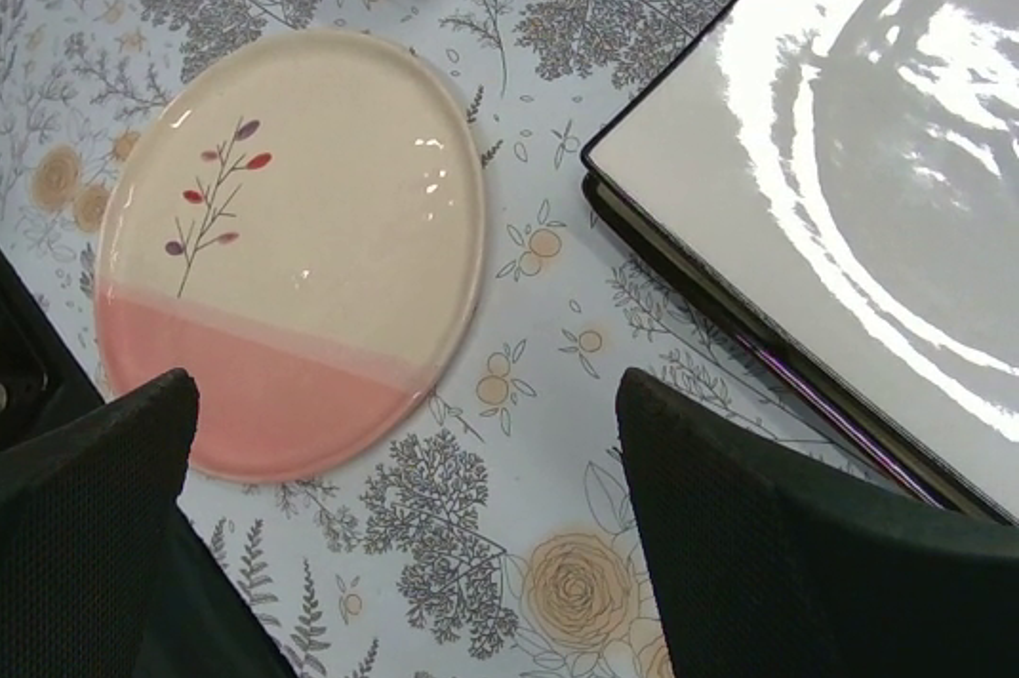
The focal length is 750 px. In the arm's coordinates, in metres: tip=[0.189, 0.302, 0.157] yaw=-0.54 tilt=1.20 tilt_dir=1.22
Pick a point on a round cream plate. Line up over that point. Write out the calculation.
Round cream plate: at (292, 233)
Where the gripper would land: (577, 440)
Offset right in the picture ≈ -0.124 m
Offset up in the picture ≈ 0.097 m
Picture right, in the arm's axes = (cos(yaw), sin(yaw)) = (cos(-0.54), sin(-0.54)) = (0.858, -0.514)
Picture up, in the arm's axes = (-sin(yaw), cos(yaw)) = (0.514, 0.858)
Move = offset right × picture right + offset up × picture up = -0.124 × (0.858, -0.514) + 0.097 × (0.514, 0.858) = (-0.057, 0.147) m
New position = tip + move = (0.189, 0.302) + (-0.057, 0.147) = (0.132, 0.449) m
Length of the move = √((-0.057)² + 0.147²) = 0.158 m
Lined up before moving (within 0.02 m)? 0.158 ≥ 0.02, so no
